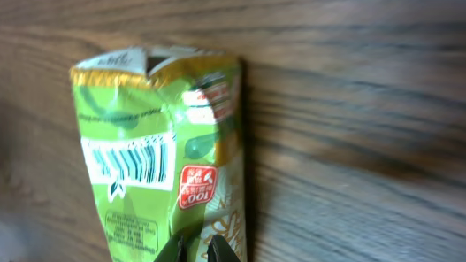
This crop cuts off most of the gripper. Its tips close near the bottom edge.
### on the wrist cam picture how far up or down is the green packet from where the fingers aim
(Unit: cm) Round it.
up: 4 cm

